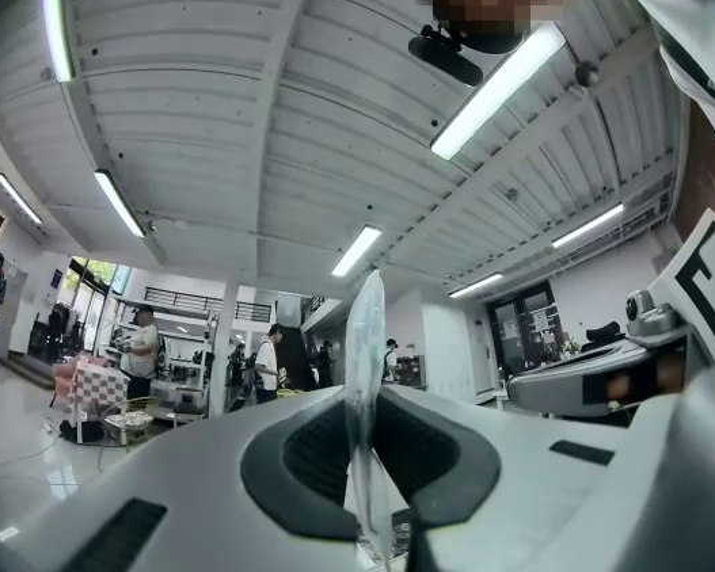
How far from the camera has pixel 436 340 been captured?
388.7 centimetres

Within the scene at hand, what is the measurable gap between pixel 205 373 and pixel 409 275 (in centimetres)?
396.2

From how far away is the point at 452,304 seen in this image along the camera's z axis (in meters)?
4.420

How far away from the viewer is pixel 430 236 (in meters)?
2.828

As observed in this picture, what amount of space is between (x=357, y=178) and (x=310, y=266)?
2.032 meters

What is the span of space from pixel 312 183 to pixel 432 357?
358.1 centimetres

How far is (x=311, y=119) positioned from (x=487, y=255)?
11.273ft

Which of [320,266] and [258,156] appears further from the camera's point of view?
[320,266]

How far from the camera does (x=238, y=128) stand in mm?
1368

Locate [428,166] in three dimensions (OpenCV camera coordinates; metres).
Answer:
(0.696, -1.202, 1.804)

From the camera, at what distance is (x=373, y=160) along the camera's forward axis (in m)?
1.775

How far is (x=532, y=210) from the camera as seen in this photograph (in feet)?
7.242

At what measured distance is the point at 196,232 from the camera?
251.7cm

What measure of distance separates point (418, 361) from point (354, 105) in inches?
158.05

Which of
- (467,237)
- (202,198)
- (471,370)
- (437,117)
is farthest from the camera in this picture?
(471,370)

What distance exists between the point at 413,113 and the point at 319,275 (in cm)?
315.7

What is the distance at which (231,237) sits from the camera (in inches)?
106.80

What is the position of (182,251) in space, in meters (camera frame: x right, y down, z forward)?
(-3.023, -0.602, 2.900)

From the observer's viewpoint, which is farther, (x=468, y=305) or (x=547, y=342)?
(x=468, y=305)

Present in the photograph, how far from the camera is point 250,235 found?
244.8 cm

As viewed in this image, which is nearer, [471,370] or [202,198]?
[202,198]

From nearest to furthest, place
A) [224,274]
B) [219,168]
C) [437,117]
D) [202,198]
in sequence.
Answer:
[437,117] < [219,168] < [202,198] < [224,274]

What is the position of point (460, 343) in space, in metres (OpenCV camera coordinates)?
(2.290, 1.287, 4.153)
